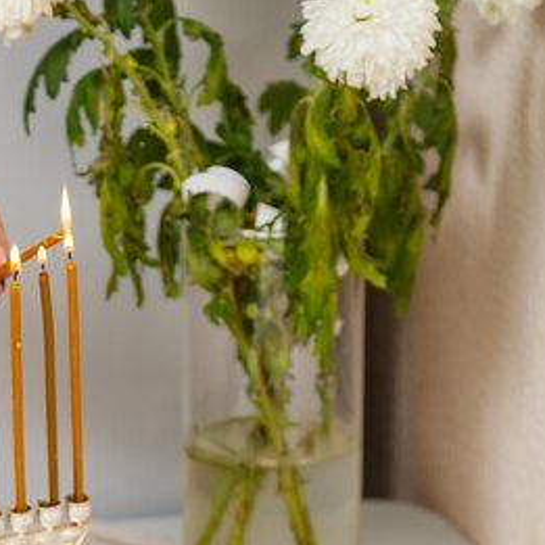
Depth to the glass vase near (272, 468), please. 181.9 cm.
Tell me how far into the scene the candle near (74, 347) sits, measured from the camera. 147.8 cm.
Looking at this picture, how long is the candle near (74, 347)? 16.4 cm.
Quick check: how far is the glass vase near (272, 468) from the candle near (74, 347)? 36.8 cm.
